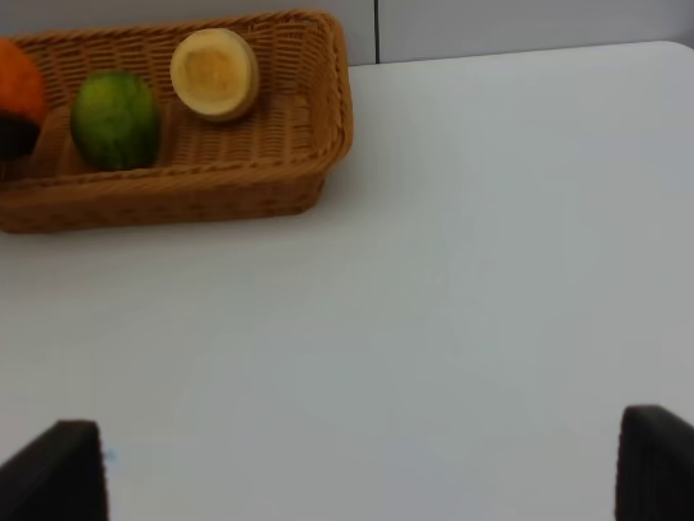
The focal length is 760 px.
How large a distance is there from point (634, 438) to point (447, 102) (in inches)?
21.40

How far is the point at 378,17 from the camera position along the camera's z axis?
2.080 ft

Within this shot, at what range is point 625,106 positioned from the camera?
611 millimetres

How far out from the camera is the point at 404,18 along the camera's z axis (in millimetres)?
636

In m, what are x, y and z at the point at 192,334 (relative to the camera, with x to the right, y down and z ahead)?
(-0.097, 0.046, 0.479)

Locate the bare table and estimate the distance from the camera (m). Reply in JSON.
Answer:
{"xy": [464, 265], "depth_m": 0.505}

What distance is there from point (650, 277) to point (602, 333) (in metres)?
0.058

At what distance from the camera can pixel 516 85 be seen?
2.102ft

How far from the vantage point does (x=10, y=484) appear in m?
0.095

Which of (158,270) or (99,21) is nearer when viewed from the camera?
(158,270)

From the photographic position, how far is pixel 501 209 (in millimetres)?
540

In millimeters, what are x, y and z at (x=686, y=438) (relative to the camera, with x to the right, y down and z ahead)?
(45, 24, 104)

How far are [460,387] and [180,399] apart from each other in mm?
162

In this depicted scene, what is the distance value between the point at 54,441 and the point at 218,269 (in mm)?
414

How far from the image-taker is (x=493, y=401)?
0.432 metres

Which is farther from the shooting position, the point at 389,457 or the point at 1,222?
the point at 1,222

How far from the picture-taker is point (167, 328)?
484mm

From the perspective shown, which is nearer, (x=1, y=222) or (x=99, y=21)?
(x=1, y=222)
